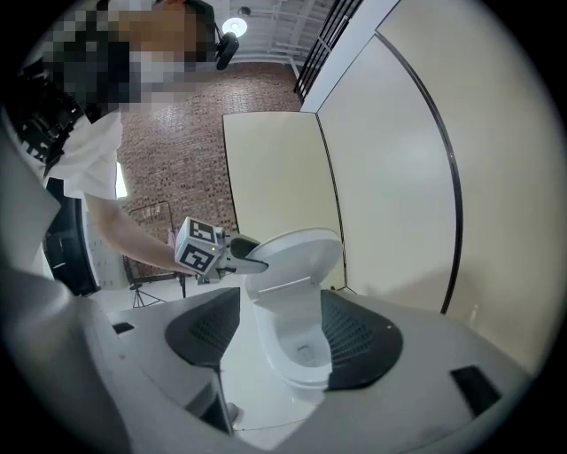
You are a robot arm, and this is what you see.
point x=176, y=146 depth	2.0m
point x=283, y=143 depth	1.0m
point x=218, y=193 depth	2.3m
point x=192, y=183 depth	2.2m
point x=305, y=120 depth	1.0m
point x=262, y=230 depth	1.0m
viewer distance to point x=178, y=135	2.0m
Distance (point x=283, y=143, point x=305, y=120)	0.3m
